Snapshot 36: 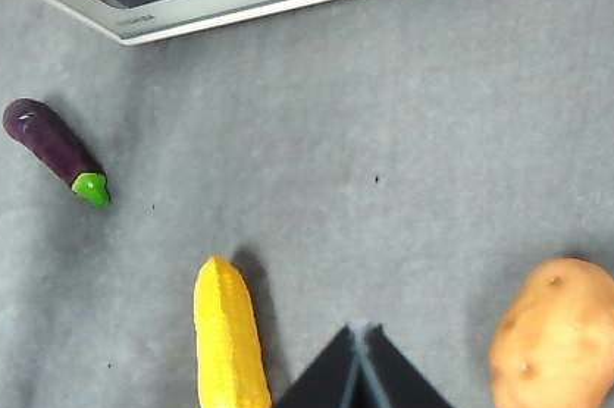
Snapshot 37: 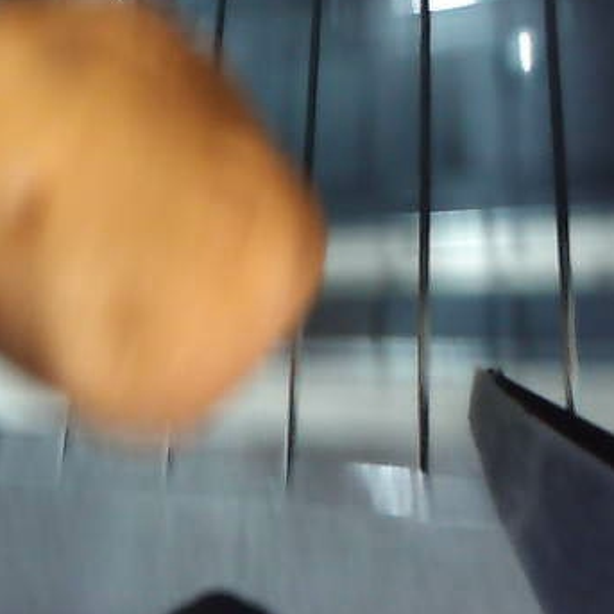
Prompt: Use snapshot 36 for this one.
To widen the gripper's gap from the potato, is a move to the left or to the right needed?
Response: Left.

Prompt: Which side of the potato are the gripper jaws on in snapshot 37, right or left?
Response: Right.

